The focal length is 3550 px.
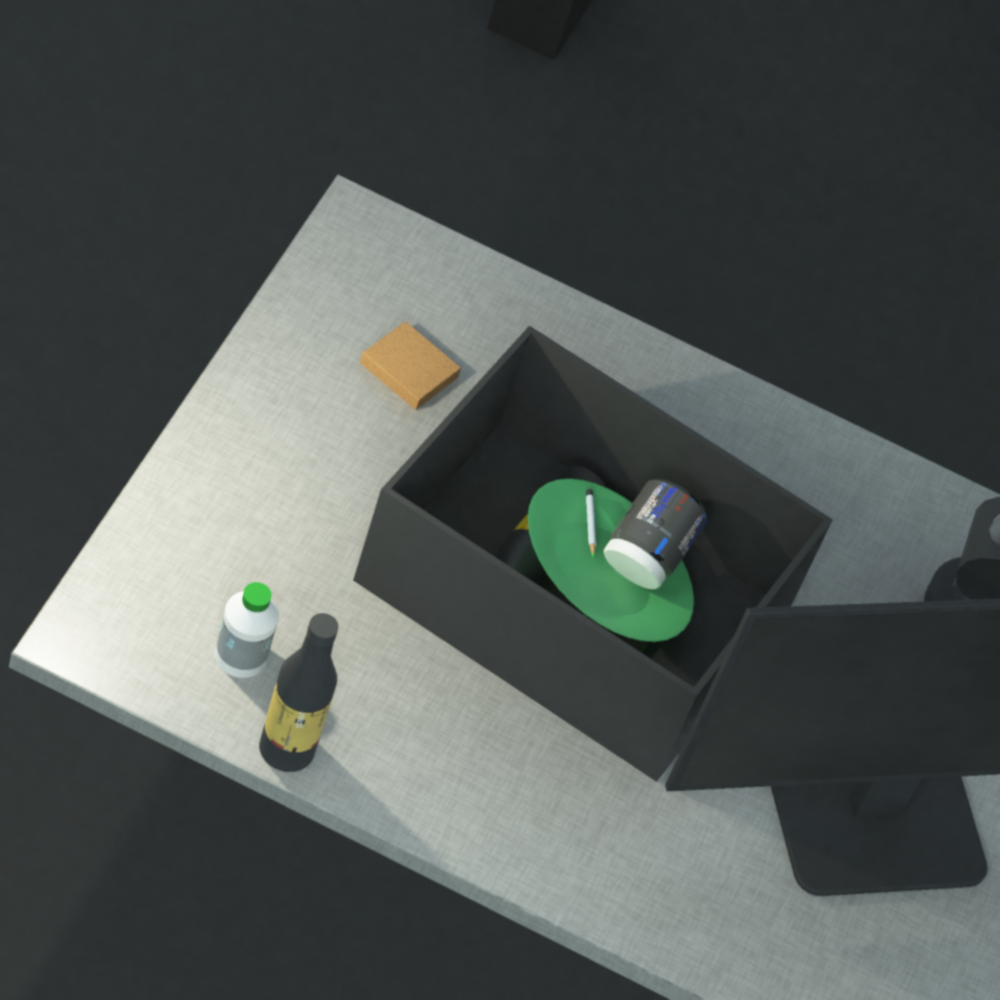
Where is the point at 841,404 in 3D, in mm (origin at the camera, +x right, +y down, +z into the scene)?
(499, -140, 5186)

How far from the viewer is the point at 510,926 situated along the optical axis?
4.545 m

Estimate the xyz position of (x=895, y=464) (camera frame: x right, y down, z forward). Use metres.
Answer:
(0.462, -0.041, 4.147)

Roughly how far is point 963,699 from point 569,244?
1761 mm

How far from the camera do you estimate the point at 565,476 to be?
3.964 meters

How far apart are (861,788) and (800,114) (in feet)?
6.383

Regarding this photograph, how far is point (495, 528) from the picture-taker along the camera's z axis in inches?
156.11

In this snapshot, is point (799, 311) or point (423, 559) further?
point (799, 311)

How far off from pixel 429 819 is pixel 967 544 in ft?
2.267

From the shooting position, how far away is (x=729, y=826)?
12.459 ft

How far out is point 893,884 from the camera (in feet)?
12.419

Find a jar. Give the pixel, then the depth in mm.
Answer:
(655,533), 3850 mm

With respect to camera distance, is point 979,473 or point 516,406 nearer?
point 516,406

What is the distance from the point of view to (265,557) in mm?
3879

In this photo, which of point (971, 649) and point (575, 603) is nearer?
point (971, 649)

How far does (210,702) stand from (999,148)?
2253 millimetres

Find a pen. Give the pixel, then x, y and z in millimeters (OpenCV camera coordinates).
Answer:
[591, 520], at (101, 23, 3915)

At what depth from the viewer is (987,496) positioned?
4.148 m

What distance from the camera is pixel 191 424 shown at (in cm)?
396.6
